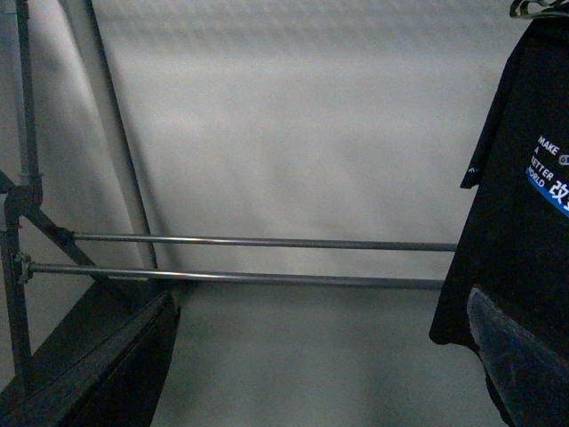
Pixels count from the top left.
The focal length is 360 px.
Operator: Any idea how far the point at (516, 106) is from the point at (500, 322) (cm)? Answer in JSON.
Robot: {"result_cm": 68.2}
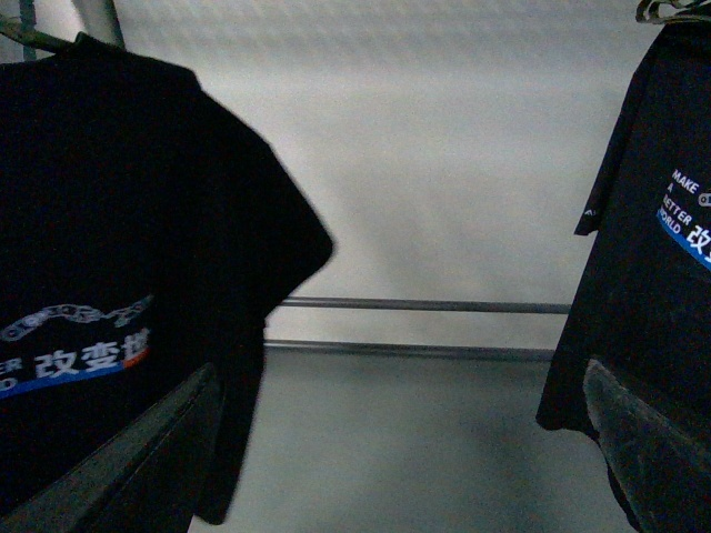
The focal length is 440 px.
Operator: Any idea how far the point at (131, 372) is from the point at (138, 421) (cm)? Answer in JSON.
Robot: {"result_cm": 39.5}
